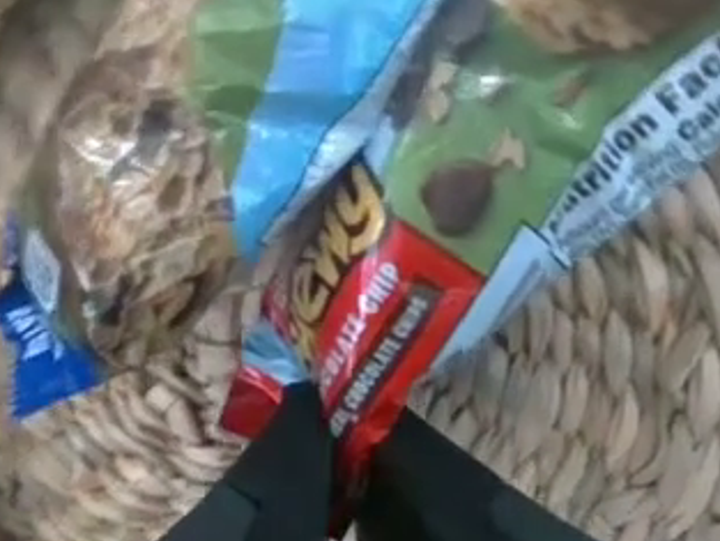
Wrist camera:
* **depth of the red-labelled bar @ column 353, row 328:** 86mm
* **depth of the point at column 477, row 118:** 80mm
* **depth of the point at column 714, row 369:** 107mm
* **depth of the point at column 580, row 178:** 81mm
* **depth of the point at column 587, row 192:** 82mm
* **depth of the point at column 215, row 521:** 64mm
